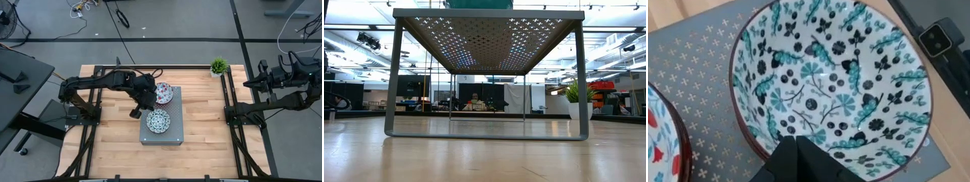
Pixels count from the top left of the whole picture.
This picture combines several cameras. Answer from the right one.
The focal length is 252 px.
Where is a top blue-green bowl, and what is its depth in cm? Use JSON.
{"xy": [834, 73], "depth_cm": 19.1}
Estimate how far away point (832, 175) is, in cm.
7.0
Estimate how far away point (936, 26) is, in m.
0.379
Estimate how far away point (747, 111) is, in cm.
13.5
